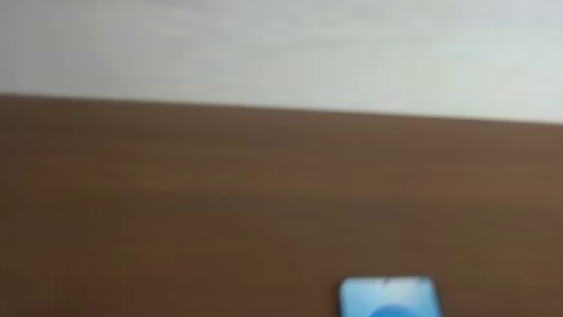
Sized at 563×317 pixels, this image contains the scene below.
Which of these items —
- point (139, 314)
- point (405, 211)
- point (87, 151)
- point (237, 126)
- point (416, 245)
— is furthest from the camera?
point (237, 126)

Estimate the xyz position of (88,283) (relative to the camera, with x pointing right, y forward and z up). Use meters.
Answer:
(-0.142, 0.410, -0.094)

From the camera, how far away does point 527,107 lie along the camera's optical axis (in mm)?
607

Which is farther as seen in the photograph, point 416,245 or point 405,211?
point 405,211

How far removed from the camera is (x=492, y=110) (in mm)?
612

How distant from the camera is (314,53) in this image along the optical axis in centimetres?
57.6

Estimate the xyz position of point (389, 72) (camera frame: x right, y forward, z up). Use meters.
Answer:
(0.120, 0.587, 0.095)

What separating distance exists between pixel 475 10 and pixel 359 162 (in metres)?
0.199

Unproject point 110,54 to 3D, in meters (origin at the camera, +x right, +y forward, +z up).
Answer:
(-0.175, 0.586, 0.106)

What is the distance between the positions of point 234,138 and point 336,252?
0.188 meters

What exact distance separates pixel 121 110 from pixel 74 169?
106 millimetres

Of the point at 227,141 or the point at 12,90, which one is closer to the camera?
the point at 227,141

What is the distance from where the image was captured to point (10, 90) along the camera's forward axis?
0.615 metres

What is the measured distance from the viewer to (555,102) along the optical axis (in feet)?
1.973

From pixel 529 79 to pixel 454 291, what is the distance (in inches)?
11.93

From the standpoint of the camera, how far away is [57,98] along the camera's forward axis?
0.613 metres

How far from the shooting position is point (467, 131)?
0.601 metres

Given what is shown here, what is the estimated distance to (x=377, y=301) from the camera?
1.281 ft

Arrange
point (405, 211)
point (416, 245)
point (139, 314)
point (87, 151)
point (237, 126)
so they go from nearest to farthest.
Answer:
point (139, 314)
point (416, 245)
point (405, 211)
point (87, 151)
point (237, 126)

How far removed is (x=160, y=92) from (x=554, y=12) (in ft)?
1.415

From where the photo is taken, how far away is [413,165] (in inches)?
21.37

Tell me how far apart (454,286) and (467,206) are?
0.107 m

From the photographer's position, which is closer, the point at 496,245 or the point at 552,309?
the point at 552,309
